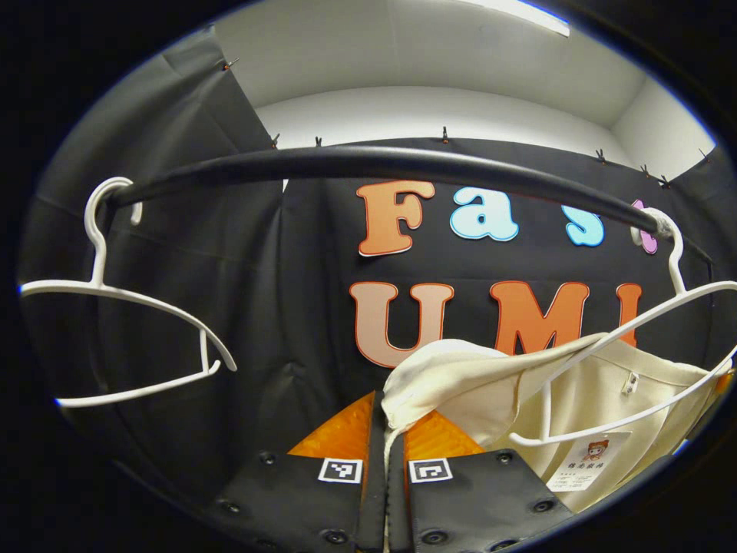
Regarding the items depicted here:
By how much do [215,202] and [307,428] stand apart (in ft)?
2.85

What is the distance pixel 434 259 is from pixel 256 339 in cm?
60.9

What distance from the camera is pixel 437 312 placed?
2.204 ft

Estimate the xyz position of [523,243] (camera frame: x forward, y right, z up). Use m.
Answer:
(0.630, 0.467, 0.118)

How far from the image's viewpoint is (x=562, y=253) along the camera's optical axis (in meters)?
0.58

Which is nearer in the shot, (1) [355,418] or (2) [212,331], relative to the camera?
(1) [355,418]

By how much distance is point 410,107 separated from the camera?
1.06 metres

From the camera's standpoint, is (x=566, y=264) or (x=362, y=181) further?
(x=362, y=181)

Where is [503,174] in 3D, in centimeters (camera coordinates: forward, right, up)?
(9.4, 6.2, 5.5)

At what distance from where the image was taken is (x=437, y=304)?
2.215ft

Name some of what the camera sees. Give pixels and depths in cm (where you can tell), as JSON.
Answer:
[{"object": "paper tag", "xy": [587, 461]}, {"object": "black rail", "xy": [372, 163], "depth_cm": 9.7}, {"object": "white hanger", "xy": [672, 338]}, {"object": "cream shirt", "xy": [610, 399]}]

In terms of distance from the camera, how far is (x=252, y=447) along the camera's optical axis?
50.5cm

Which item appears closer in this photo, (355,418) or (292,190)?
(355,418)

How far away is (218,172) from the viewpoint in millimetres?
97

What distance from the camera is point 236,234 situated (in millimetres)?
636

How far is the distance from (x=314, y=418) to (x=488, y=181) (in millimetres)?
926

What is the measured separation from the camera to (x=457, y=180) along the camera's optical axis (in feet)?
0.33

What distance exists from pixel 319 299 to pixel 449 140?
86.5cm
